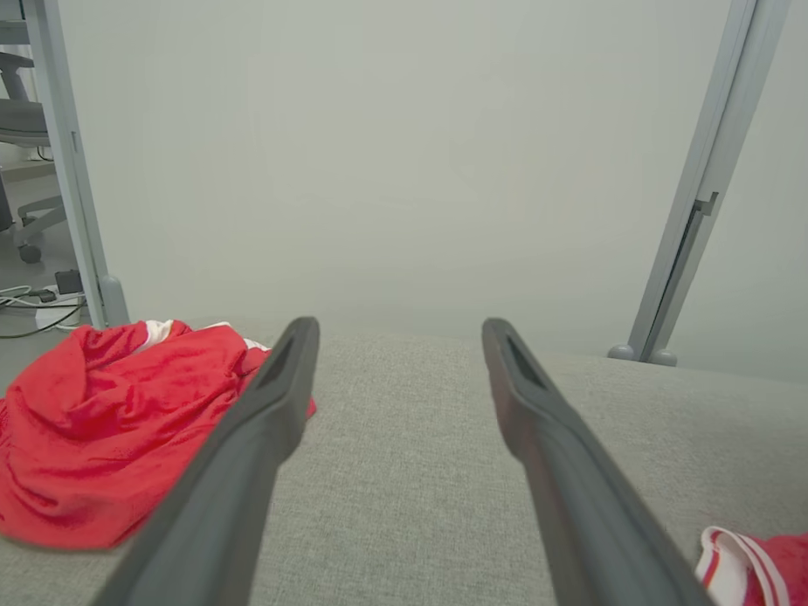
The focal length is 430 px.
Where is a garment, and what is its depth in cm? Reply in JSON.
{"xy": [65, 455], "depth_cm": 23.4}
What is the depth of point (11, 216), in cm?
162.8
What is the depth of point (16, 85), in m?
1.51
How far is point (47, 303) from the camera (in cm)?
113.2
